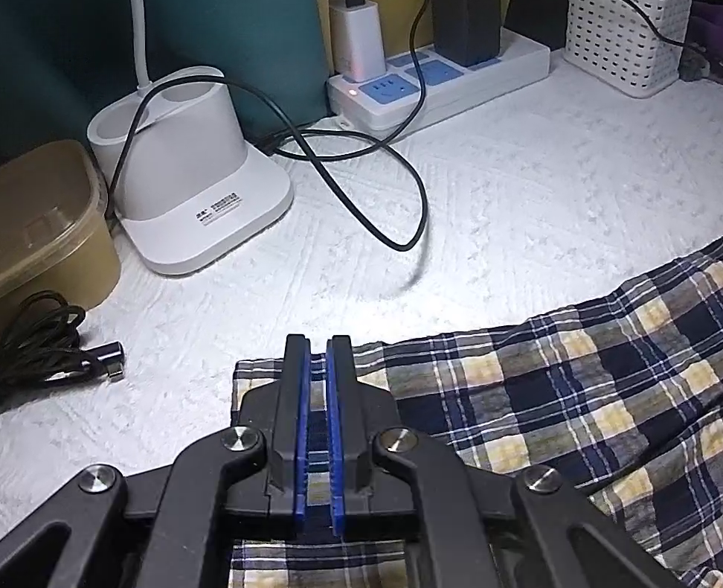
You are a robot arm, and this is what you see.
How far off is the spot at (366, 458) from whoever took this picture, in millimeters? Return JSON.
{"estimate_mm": 80}
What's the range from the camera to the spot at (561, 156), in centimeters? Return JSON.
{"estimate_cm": 25.9}
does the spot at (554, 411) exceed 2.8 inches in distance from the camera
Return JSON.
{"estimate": true}
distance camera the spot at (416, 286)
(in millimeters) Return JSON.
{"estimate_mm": 210}
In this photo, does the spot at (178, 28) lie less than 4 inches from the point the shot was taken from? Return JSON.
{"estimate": false}
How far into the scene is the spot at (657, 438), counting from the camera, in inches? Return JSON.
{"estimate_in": 5.6}
